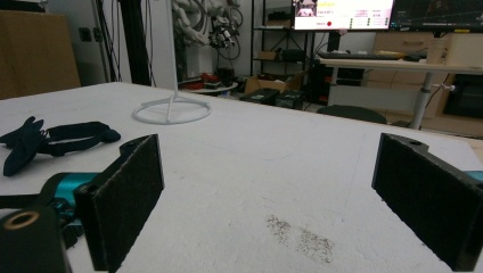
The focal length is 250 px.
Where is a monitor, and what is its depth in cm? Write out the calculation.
Position in the image: (322, 15)
Endpoints: (293, 15), (390, 15)
Size in the image = 390 - 293 = 97 px
Real size ~ 58.4 cm
Distance = focal length * real size / size in the image = 250 * 58.4 / 97 = 150.5 cm
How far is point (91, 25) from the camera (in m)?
2.013
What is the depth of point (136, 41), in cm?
134.3
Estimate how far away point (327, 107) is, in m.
1.286
